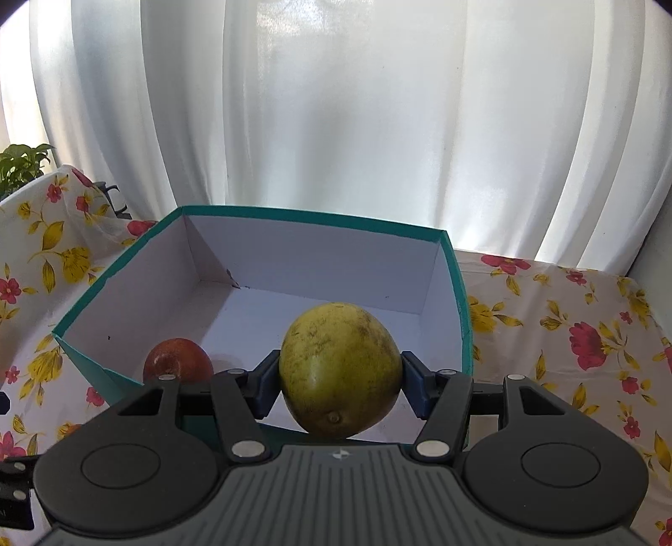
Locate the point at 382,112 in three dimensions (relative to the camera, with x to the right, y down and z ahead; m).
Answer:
(0.053, -0.211, 0.347)

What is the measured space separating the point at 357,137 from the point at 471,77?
6.60 inches

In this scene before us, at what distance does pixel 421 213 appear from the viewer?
434 millimetres

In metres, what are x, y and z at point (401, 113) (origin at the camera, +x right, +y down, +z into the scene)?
(0.076, -0.211, 0.344)

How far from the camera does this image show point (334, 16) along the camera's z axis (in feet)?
0.878

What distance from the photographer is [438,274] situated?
0.283 meters

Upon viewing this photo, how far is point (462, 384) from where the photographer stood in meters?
0.086

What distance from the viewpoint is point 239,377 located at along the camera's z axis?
3.66 inches

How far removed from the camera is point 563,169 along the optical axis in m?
0.325

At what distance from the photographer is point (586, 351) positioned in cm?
29.2

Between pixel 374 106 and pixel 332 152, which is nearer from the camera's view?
pixel 374 106

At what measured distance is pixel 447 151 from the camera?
1.199 feet

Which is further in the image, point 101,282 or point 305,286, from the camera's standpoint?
point 305,286

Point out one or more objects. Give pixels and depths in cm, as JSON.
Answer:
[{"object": "yellow-green fruit", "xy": [340, 372], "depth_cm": 10.0}, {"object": "reddish-orange fruit", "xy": [179, 361], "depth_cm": 21.7}, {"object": "teal box", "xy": [456, 294], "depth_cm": 22.0}]

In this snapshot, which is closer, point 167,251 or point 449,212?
point 167,251

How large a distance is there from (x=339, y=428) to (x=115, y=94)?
58.2cm

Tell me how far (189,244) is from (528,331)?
0.416 m

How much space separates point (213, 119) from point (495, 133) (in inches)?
14.83
